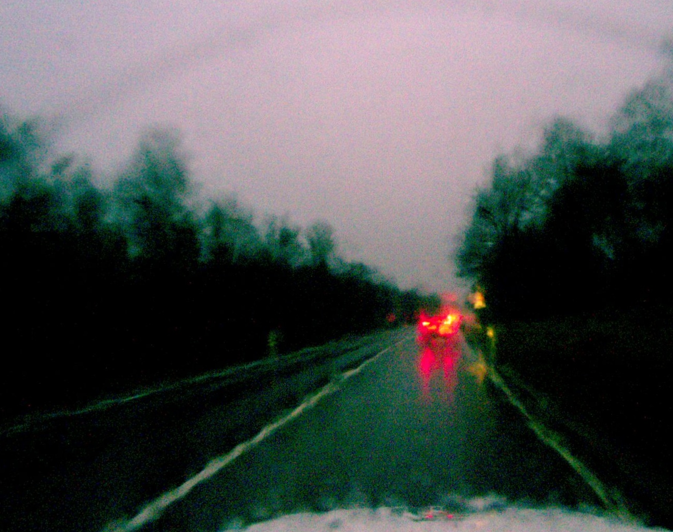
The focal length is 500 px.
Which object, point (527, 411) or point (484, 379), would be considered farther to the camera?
point (484, 379)

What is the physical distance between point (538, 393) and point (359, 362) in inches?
285

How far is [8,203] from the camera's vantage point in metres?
21.1

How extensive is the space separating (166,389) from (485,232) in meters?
26.7

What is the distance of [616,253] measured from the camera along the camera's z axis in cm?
2716

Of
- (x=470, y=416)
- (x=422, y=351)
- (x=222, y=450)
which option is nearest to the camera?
(x=222, y=450)

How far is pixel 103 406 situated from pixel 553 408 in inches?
316

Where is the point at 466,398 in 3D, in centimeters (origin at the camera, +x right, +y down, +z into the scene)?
(914, 904, 3344)

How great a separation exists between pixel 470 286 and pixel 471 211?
507 centimetres

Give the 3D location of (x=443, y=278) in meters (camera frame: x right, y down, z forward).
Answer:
(7.67, 0.80, 34.83)

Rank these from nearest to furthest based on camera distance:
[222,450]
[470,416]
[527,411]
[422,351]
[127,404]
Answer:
1. [222,450]
2. [527,411]
3. [127,404]
4. [422,351]
5. [470,416]

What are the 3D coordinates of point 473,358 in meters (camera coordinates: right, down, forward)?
(9.72, 6.32, 33.89)

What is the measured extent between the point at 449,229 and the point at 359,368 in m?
22.2

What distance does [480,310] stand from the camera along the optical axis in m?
34.1

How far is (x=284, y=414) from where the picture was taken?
25.4 ft

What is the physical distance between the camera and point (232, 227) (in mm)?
44382

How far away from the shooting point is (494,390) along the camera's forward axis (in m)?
33.0

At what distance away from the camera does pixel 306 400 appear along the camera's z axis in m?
9.10

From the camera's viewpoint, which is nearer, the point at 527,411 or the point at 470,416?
the point at 527,411

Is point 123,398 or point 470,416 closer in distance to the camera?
point 123,398

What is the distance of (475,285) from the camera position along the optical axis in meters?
34.3

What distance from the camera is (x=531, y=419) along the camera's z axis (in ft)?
23.1

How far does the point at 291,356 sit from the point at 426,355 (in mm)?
7470
